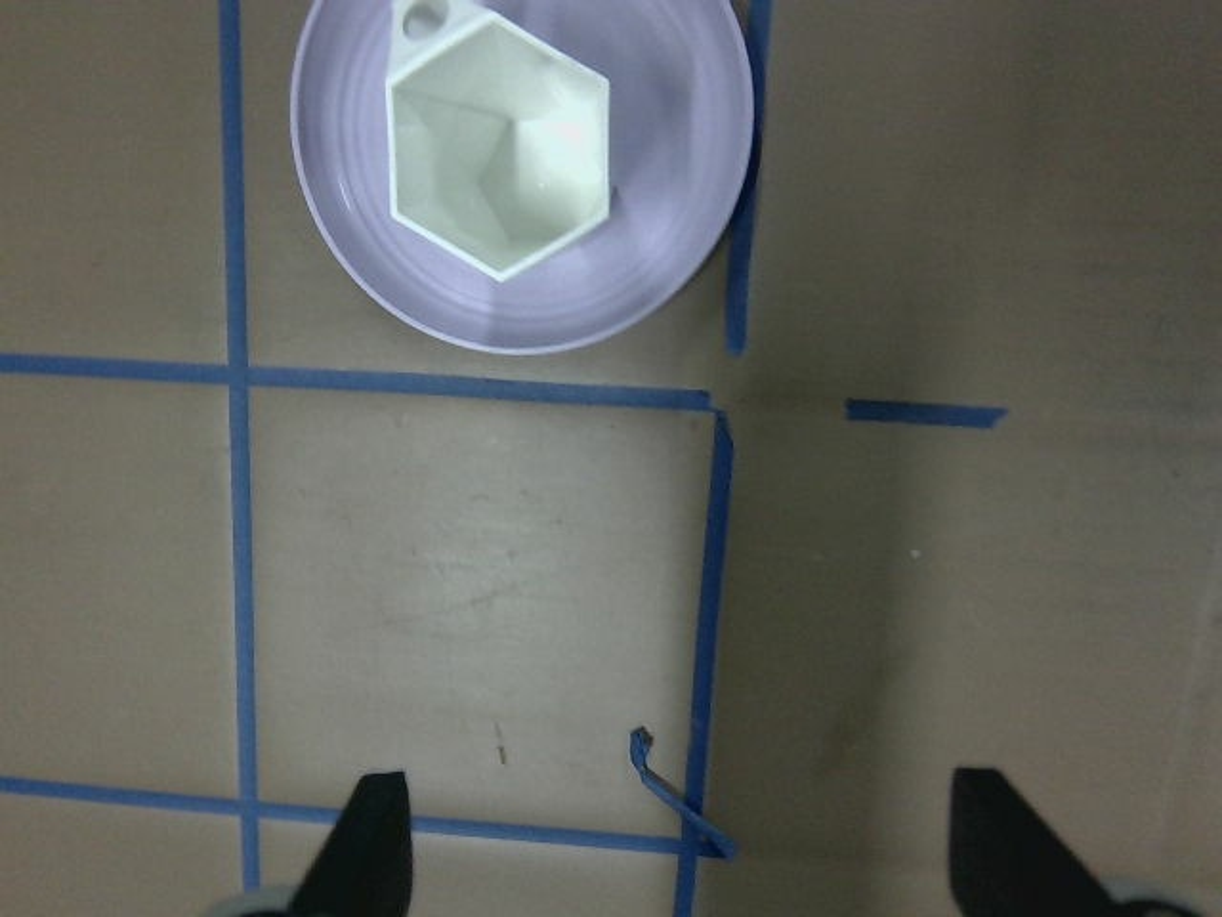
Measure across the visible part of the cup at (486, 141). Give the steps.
Actual span ≈ 9.6 cm
Edges: (390, 141), (608, 141)
Span in pixels = 608 - 390 = 218 px
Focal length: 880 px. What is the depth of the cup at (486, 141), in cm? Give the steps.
Distance from the camera = focal length × actual span / span in pixels = 880 × 9.6 / 218 = 38.8 cm
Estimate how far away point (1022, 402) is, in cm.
41.3
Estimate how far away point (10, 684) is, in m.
0.481
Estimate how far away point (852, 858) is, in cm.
46.7
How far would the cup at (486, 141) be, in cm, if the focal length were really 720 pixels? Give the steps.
Distance from the camera = focal length × actual span / span in pixels = 720 × 9.6 / 218 = 31.7 cm
